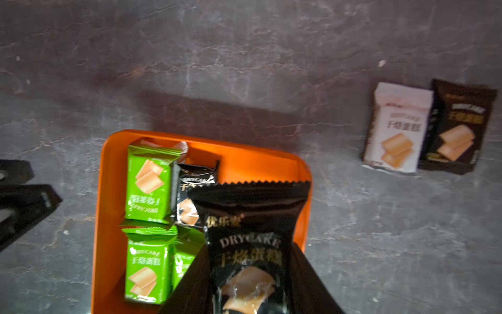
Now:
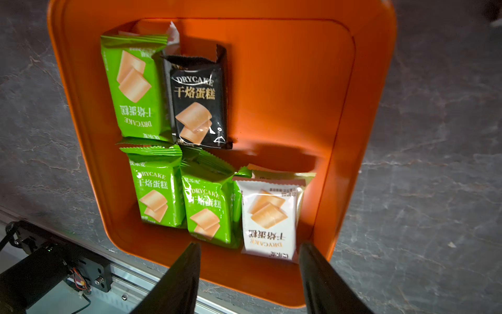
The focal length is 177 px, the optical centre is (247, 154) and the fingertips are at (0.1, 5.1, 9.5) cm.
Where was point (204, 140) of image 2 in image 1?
[197, 222]
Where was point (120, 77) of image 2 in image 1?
[139, 175]
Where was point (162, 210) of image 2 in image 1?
[150, 287]
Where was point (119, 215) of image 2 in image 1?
[104, 295]
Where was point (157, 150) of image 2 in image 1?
[156, 230]
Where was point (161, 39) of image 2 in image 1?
[175, 152]
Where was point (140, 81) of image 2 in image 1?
[155, 180]
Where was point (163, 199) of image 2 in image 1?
[152, 276]
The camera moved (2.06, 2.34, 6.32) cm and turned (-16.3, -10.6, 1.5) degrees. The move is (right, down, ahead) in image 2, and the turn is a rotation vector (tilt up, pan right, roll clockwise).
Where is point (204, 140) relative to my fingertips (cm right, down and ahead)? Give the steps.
In image 1: (197, 222)
Lens distortion: small
Without the rotation = (197, 222) rotated by (16.3, 10.6, -1.5) degrees = (234, 168)
Parallax in x = 234 - 204 = 30 px
Pixels from centre = 234 - 247 = -13 px
Depth = (focal length × move right - pixels from centre × move ahead) / parallax = (177 × 2.06 - (-13) × 6.32) / 30 = (364.62 - (-82.16)) / 30 = 446.78 / 30 = 14.9 cm
Right of the camera = (x - centre x) × depth / focal length = (204 - 247) × 14.9 / 177 = -3.6 cm
Down from the camera = (y - centre y) × depth / focal length = (140 - 154) × 14.9 / 177 = -1.2 cm
From the fingertips = (right, down, depth) - fingertips = (-3.6, -1.2, 14.9) - (0.1, 5.1, 9.5) = (-3.7, -6.3, 5.4) cm
Between the fingers? no
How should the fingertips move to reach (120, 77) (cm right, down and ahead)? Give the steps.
In image 1: (139, 175)
Lens distortion: small
Without the rotation = (139, 175) rotated by (16.3, 10.6, -1.5) degrees = (179, 127)
Parallax in x = 179 - 120 = 59 px
Pixels from centre = 179 - 247 = -68 px
Depth = (focal length × move right - pixels from centre × move ahead) / parallax = (177 × 2.06 - (-68) × 6.32) / 59 = (364.62 - (-429.76)) / 59 = 794.38 / 59 = 13.5 cm
Right of the camera ≈ -9.8 cm
Down from the camera ≈ -5.5 cm
From the fingertips = (right, down, depth) - fingertips = (-9.8, -5.5, 13.5) - (0.1, 5.1, 9.5) = (-9.9, -10.6, 4.0) cm
Between the fingers? no
